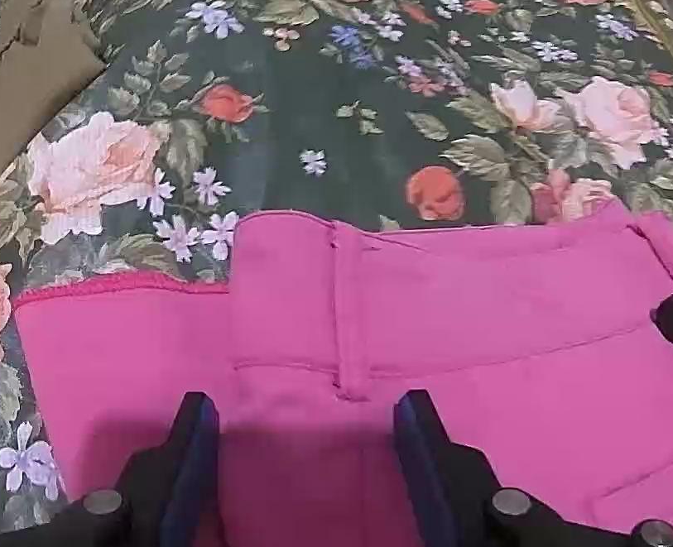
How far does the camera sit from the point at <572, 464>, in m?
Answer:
I'd say 0.126 m.
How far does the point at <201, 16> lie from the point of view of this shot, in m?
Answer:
The point at <201, 16> sits about 0.194 m away.
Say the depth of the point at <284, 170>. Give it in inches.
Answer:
Its depth is about 7.0 in.
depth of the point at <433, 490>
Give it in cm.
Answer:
Roughly 8.6 cm.
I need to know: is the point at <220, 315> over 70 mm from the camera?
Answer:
Yes
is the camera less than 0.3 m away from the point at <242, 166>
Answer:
Yes
